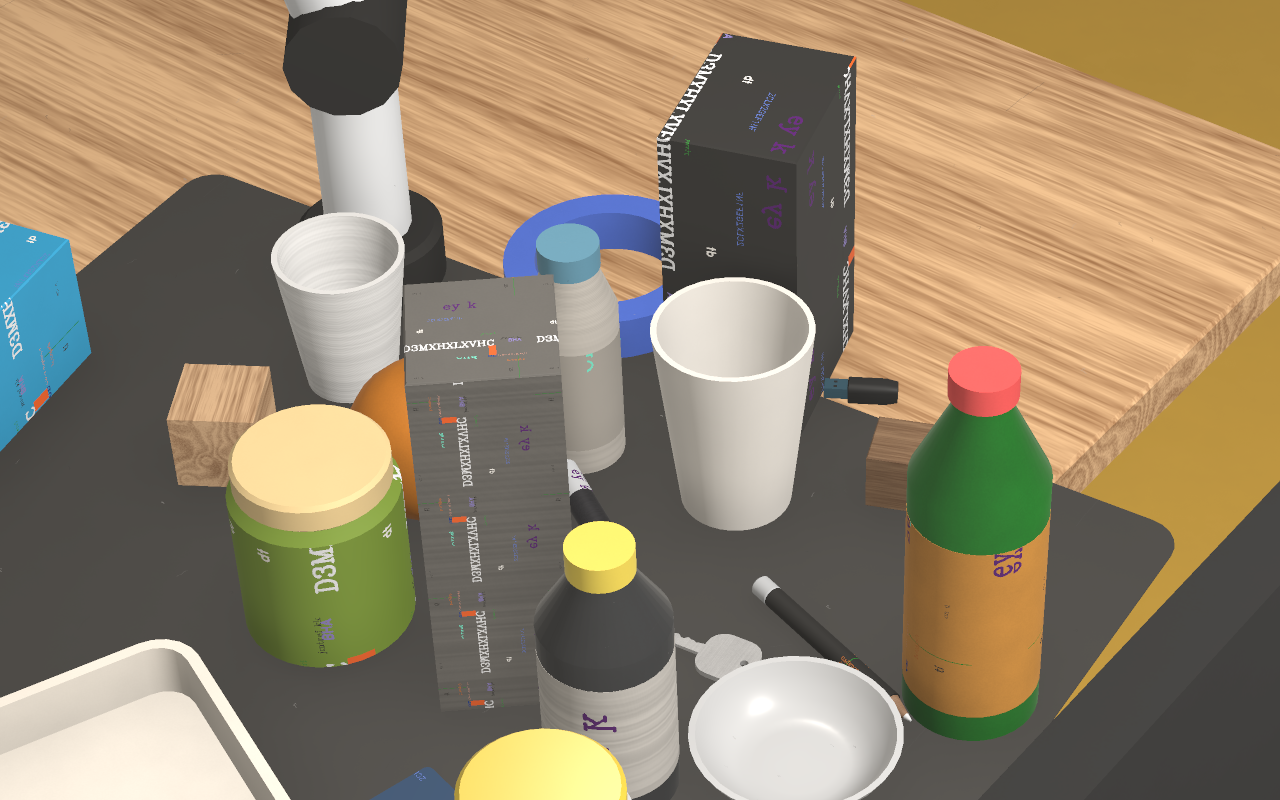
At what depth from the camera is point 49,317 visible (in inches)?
61.28

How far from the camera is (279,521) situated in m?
1.36

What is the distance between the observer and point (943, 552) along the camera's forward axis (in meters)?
1.31

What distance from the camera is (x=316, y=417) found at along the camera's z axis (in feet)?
4.60

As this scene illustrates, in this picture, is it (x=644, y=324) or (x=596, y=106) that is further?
(x=596, y=106)

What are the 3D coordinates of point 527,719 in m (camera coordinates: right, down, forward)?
(-0.051, 0.144, 1.393)

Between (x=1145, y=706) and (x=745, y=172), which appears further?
(x=745, y=172)

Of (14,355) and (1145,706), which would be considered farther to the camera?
(14,355)

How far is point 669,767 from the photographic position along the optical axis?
134.0 centimetres

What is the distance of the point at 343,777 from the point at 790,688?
0.665 feet

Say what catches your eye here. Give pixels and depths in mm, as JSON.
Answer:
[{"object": "block", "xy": [215, 418], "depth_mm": 1495}, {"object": "cup", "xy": [342, 298], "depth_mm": 1510}]

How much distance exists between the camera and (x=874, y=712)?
1.37m

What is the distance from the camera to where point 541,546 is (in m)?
1.34

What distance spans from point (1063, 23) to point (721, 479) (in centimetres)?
156.5

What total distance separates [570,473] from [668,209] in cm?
13.8

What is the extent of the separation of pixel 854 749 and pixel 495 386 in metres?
0.24

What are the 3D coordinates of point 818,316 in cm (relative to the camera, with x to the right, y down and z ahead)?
(8.7, -4.1, 151.7)

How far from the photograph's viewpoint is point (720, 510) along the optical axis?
147.4cm
